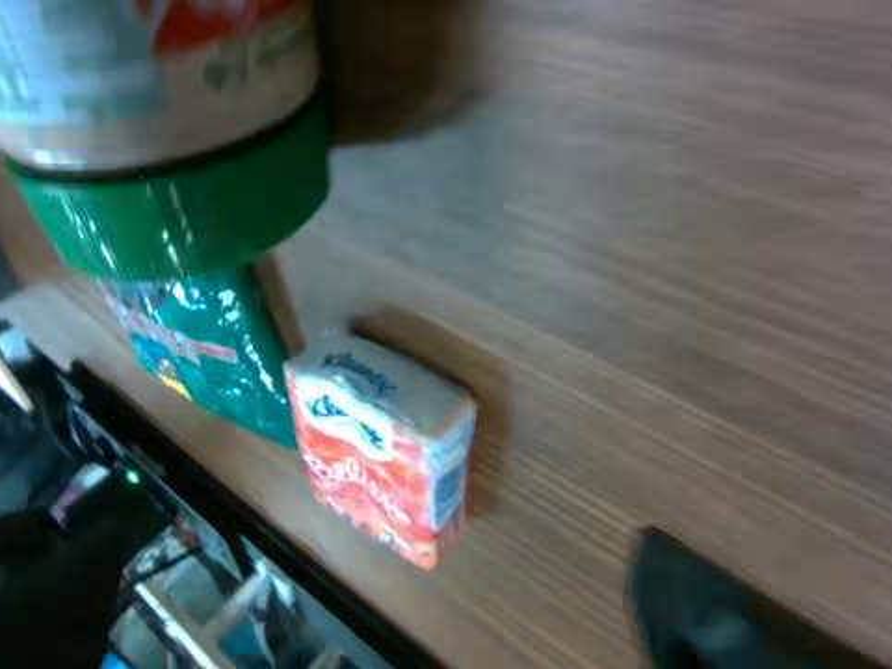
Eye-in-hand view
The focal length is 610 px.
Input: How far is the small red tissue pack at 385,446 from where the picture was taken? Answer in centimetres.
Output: Roughly 17.4 centimetres from the viewpoint.
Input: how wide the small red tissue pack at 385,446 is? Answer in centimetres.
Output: It's about 6.4 centimetres across.
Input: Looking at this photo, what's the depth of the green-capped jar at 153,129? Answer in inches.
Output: 4.0 inches, roughly.
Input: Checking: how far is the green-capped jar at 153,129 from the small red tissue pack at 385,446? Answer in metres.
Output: My estimate is 0.106 metres.
